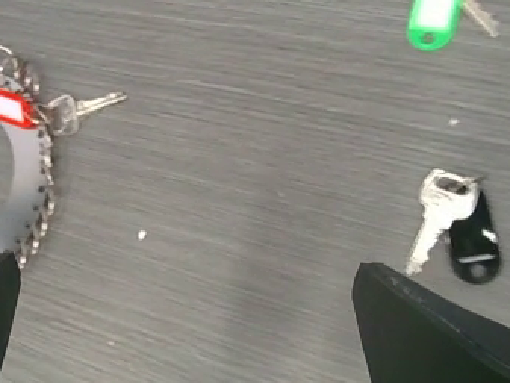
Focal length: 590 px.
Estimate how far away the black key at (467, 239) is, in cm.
25.1
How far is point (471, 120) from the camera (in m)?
0.282
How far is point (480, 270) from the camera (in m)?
0.272
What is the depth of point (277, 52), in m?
0.319
